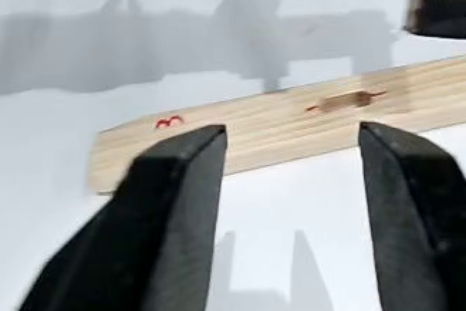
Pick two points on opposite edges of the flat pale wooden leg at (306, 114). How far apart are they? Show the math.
Physical span ≈ 3.9 cm
Edges: (301, 85), (315, 155)
Span in pixels = √((315 − 301)² + (155 − 85)²) = 71 px
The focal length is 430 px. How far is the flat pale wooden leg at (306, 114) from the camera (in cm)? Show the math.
Distance = focal length × physical span / span in pixels = 430 × 3.9 / 71 = 23.6 cm
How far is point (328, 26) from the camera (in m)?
0.30
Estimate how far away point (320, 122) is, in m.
0.23
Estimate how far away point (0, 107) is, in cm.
25.7
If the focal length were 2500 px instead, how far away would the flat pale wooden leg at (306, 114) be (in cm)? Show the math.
Distance = focal length × physical span / span in pixels = 2500 × 3.9 / 71 = 137.3 cm
